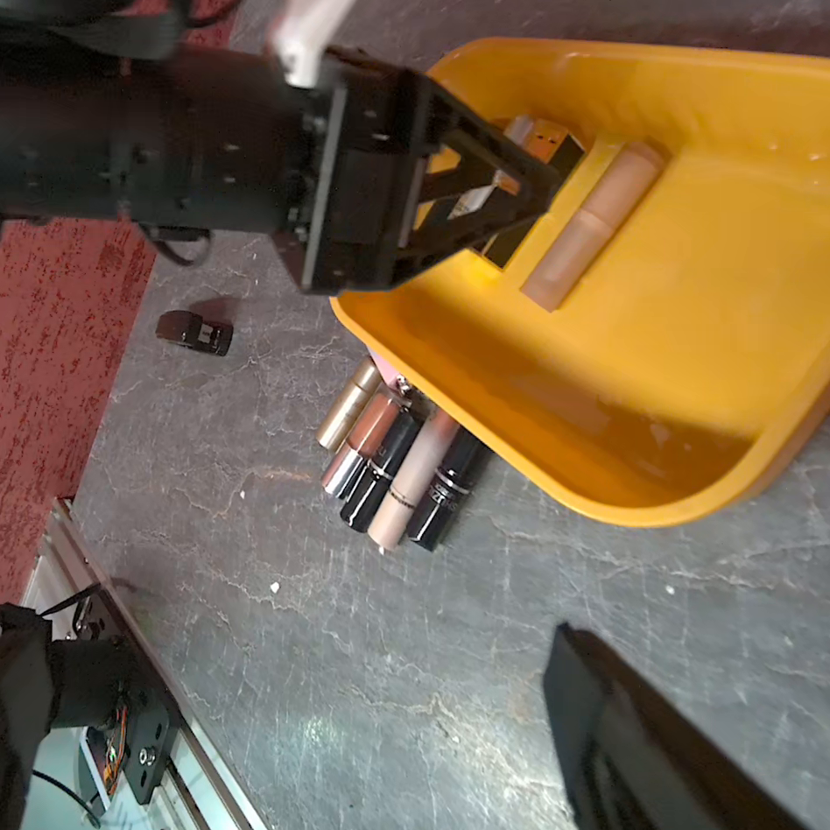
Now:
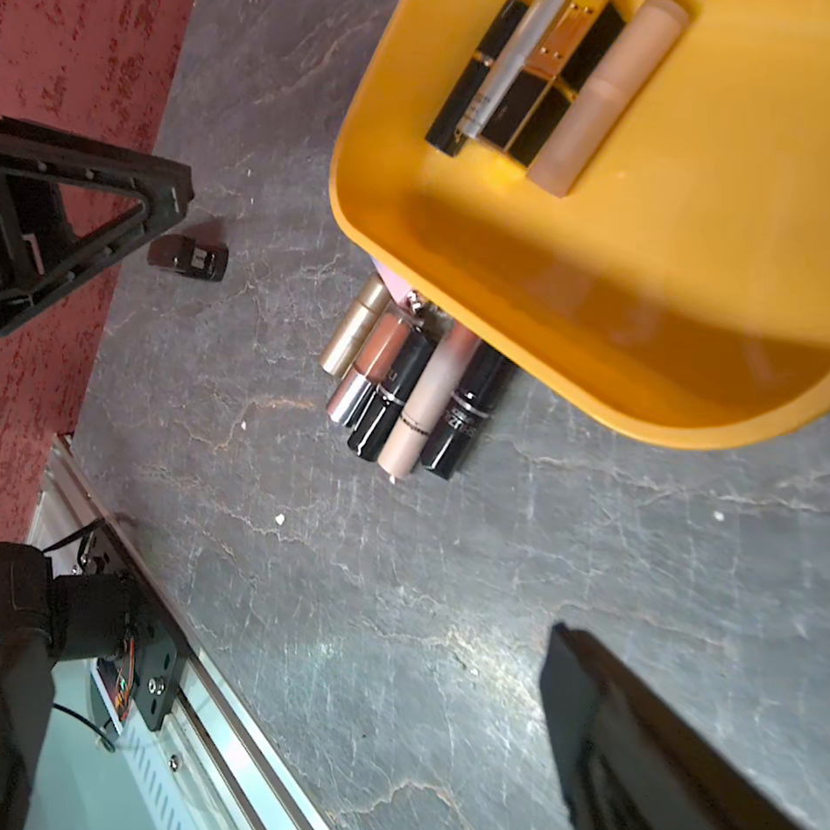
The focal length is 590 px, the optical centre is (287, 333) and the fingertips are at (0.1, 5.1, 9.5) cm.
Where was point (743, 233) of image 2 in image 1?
[687, 340]
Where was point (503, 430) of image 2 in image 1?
[482, 506]
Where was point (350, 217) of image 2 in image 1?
[344, 304]
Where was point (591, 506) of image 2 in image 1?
[560, 579]
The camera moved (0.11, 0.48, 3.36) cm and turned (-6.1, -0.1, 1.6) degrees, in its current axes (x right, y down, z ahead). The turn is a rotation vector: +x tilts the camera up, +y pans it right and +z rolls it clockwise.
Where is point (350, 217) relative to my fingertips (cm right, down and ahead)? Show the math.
Match in image 1: (344, 304)
Lens distortion: small, but non-square pixels can throw off triangulation
Depth by eye ≈ 31.5 cm
Right of the camera ≈ 3.4 cm
Down from the camera ≈ -5.8 cm
Offset = (right, down, depth) - fingertips = (3.4, -5.8, 31.5) - (0.1, 5.1, 9.5) = (3.3, -10.9, 22.0) cm
Is that point where the fingertips would close? no
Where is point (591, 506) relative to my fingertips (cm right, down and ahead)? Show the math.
Match in image 1: (560, 579)
Lens distortion: small
Corrected for the turn = (560, 579) rotated by (6.1, 0.1, -1.6) degrees = (557, 501)
Disparity in x = 557 - 591 = -34 px
Pixels from centre = 557 - 287 = 270 px
Depth = (focal length * move right - pixels from centre * move ahead) / disparity = (590 * 0.11 - 270 * 3.36) / (-34) = (64.9 - 907.2) / (-34) = -842.3 / (-34) = 24.8 cm
Right of the camera ≈ 12.8 cm
Down from the camera ≈ 6.8 cm
Offset = (right, down, depth) - fingertips = (12.8, 6.8, 24.8) - (0.1, 5.1, 9.5) = (12.7, 1.7, 15.3) cm
Is that point where the fingertips would close? no
